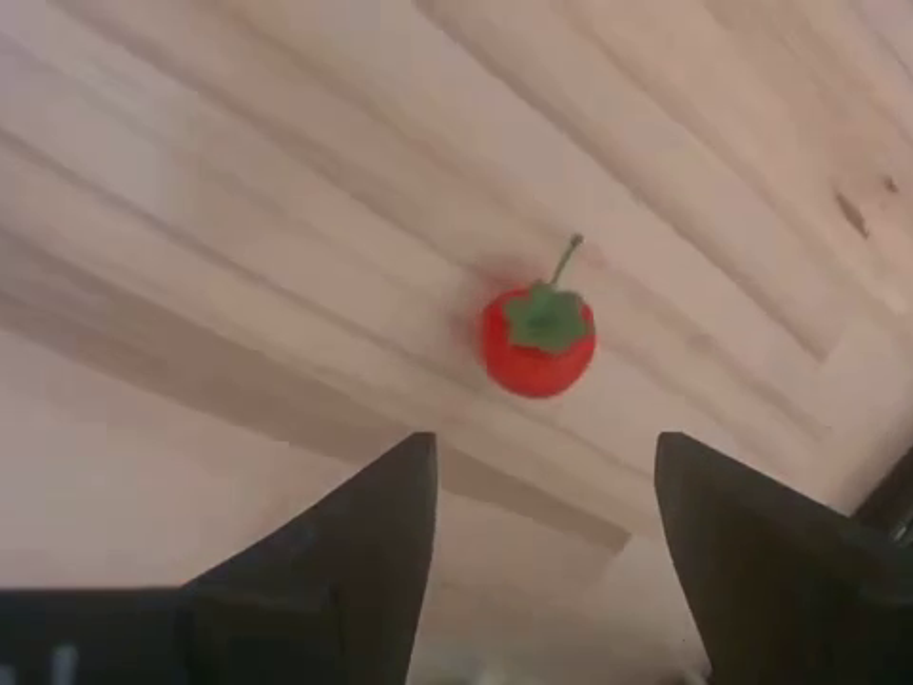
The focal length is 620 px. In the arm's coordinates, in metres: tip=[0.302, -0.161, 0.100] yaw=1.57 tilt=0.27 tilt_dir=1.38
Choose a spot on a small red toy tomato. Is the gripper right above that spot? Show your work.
Small red toy tomato: pixel (537, 320)
Spot straight below the gripper: (441, 271)
Offset right in the image: about 0.025 m
Offset up in the image: about -0.010 m
Image right, in the arm's axes = (cos(yaw), sin(yaw)) = (cos(1.57), sin(1.57)) = (0.001, 1.000)
Image up, in the arm's axes = (-sin(yaw), cos(yaw)) = (-1.000, 0.001)
Move = offset right * image right + offset up * image up = 0.025 * (0.001, 1.000) + (-0.010) * (-1.000, 0.001) = (0.010, 0.025) m
Goal = tip + move = (0.302, -0.161) + (0.010, 0.025) = (0.312, -0.136) m
Length of the move = sqrt(0.010^2 + 0.025^2) = 0.027 m
Lined up (within 0.02 m)? 0.027 >= 0.02, so no
